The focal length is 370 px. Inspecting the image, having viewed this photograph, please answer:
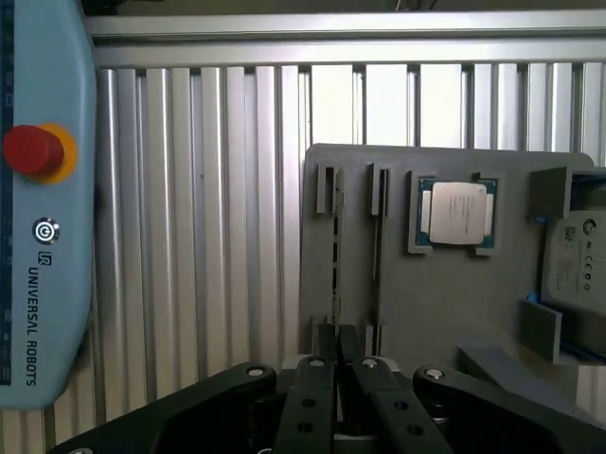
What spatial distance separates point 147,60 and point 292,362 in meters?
0.25

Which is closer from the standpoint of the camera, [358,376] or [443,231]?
[358,376]

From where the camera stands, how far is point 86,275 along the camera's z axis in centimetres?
24.2

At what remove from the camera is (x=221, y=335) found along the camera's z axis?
0.28 metres

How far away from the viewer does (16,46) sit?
230 mm

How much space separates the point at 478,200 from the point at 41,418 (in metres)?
0.36

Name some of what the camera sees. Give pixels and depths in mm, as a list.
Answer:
- processor chip (456, 213): 253 mm
- holder (445, 313): 271 mm
- ram (333, 266): 271 mm

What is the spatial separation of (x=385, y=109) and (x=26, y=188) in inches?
9.77

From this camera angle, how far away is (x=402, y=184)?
0.27 metres

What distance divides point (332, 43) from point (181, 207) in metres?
0.16

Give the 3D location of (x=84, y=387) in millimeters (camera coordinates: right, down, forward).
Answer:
(-166, 119, 281)

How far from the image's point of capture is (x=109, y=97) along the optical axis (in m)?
0.27

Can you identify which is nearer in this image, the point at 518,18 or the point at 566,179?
the point at 566,179

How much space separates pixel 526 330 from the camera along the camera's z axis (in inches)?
10.30

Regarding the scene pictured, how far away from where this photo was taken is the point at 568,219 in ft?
0.78

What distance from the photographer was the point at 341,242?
27.0cm

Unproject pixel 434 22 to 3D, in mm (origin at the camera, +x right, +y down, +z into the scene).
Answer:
(96, -152, 268)

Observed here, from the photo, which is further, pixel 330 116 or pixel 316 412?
pixel 330 116
